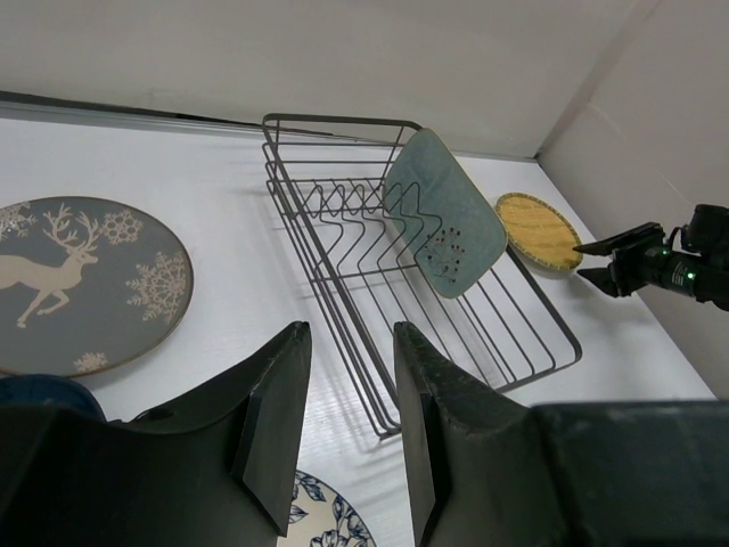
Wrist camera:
Distance of the green plate seen at (x=450, y=217) from camera < 1000 millimeters? (yes/no)
Yes

How far from the camera would you say the rack seen at (x=336, y=116) is? Roughly is fine.
693 millimeters

What distance separates the deer plate seen at (x=80, y=285) from the camera? Roughly is fine.
428 millimeters

Compute the depth of pixel (x=251, y=227) in camera coordinates. Roughly is fine.
564 millimeters

Could you check if pixel (x=238, y=149) is closer to the camera than 1000 millimeters? (yes/no)
Yes

Give me the range from the camera to pixel (x=152, y=235). Roughly is fine.
485 millimeters

